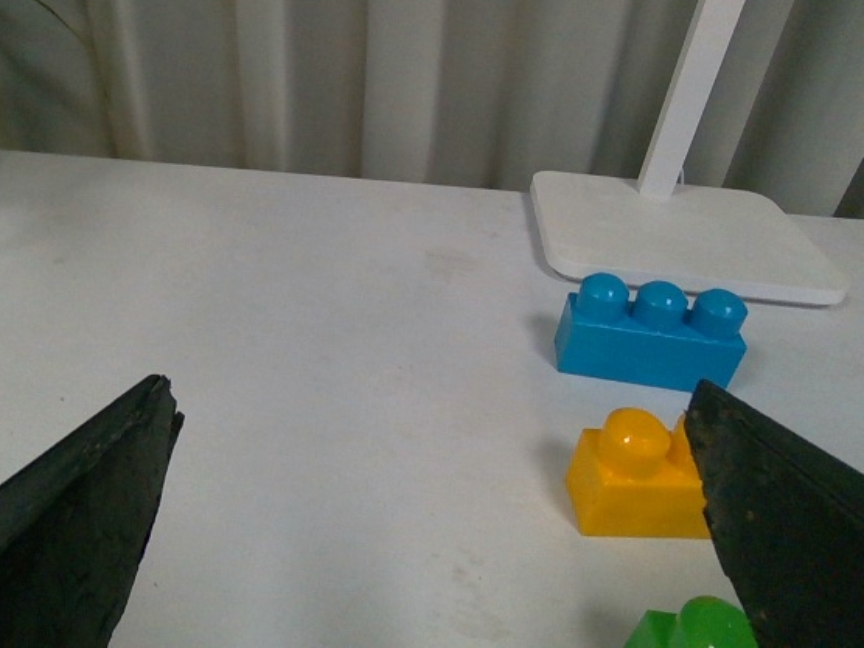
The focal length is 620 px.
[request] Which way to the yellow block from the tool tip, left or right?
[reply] right
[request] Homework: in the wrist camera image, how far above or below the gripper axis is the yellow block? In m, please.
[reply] down: 0.138 metres
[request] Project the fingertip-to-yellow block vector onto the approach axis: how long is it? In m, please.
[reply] 0.106 metres
